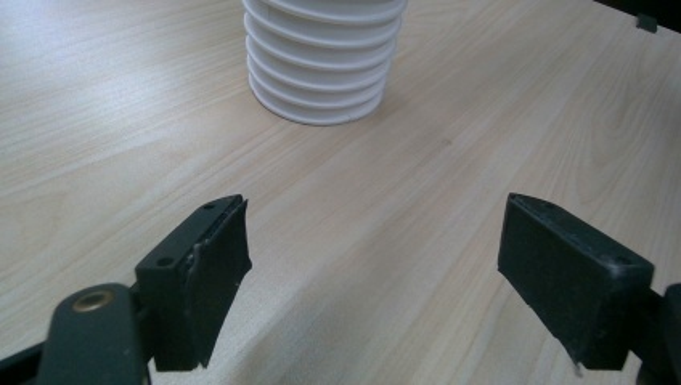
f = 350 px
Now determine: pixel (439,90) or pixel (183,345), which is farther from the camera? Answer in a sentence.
Between pixel (439,90) and pixel (183,345), the more distant from the lens is pixel (439,90).

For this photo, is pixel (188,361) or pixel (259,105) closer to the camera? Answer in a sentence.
Between pixel (188,361) and pixel (259,105), the one closer to the camera is pixel (188,361).

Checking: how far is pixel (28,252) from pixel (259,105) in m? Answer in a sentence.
The direct distance between pixel (28,252) and pixel (259,105) works out to 0.129 meters.

